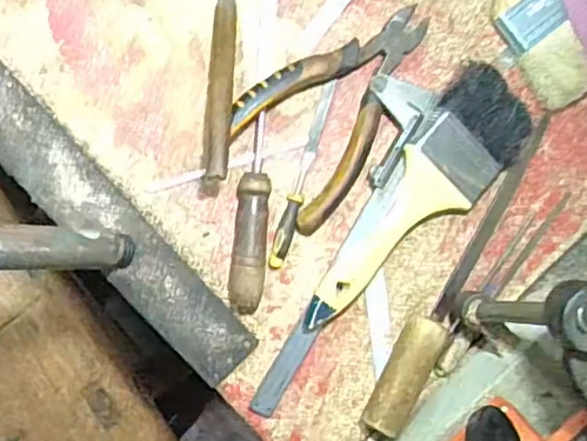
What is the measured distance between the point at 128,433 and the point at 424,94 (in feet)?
1.358

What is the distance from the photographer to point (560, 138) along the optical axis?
0.449m

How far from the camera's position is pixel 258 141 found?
0.421m

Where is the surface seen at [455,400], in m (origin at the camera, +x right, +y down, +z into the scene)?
(0.098, 0.109, 0.405)

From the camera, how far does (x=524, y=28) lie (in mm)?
427

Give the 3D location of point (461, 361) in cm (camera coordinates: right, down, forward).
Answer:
(10.8, 9.1, 43.1)

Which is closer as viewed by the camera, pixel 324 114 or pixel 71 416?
pixel 324 114

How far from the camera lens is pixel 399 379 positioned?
0.409m

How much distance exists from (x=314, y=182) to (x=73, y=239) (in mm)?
153

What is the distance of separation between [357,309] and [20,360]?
1.140ft

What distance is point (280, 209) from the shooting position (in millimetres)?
418

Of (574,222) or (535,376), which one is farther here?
(574,222)

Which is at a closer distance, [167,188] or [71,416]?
[167,188]

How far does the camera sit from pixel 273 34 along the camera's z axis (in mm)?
418

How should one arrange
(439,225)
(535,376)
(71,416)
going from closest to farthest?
(535,376) < (439,225) < (71,416)

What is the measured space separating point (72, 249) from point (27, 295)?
29.6 cm

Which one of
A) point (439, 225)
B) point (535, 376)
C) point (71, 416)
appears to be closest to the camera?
point (535, 376)

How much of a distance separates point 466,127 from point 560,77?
2.89 inches

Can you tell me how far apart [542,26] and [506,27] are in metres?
0.023

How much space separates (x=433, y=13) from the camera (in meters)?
0.436

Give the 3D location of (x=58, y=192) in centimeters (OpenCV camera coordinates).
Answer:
(-14.3, -1.7, 39.8)

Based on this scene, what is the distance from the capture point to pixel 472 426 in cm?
32.9

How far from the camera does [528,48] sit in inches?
16.90
